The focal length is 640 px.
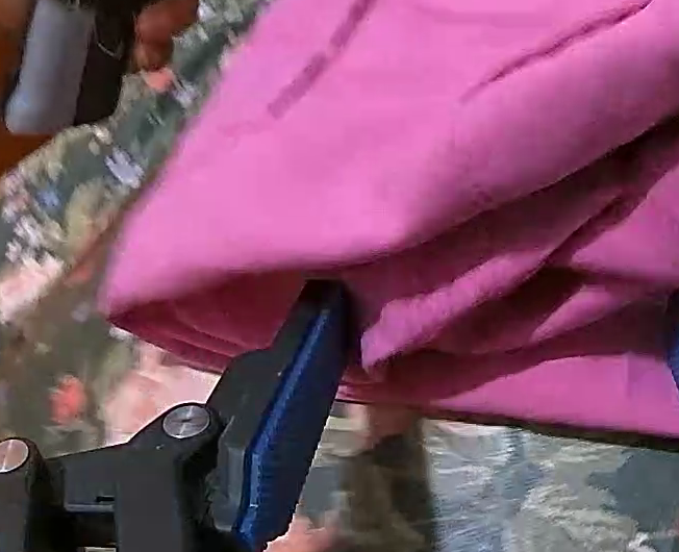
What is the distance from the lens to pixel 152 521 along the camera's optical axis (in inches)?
2.76

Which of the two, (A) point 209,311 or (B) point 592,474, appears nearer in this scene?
(B) point 592,474

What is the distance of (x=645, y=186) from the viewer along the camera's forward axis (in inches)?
3.65

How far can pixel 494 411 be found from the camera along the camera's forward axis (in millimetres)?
121

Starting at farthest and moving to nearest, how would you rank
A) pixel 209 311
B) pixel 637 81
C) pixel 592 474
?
pixel 209 311, pixel 592 474, pixel 637 81

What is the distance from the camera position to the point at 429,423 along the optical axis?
0.424 feet

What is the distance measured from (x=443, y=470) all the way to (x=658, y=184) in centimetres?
6.9

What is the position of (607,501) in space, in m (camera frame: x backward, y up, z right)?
(-0.108, -0.044, 0.046)

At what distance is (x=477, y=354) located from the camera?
12.2 centimetres

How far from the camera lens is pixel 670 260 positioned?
0.09m

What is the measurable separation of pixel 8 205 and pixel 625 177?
0.43 meters

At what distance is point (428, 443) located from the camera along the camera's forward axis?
127mm

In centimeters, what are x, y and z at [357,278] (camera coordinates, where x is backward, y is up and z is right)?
(-11.6, 0.0, 0.3)

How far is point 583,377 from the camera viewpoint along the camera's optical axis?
4.46 inches

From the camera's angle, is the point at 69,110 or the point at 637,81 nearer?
the point at 637,81

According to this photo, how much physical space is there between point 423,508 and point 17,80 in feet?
0.60

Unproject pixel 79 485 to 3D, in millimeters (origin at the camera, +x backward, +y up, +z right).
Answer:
(-81, -30, -37)

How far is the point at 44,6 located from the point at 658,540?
0.22 m

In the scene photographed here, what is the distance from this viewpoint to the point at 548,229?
99 millimetres

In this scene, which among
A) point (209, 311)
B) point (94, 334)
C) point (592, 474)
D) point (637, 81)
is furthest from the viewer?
point (94, 334)

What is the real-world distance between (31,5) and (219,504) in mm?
184

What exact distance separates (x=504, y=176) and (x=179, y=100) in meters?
0.32

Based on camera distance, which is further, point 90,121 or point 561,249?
point 90,121
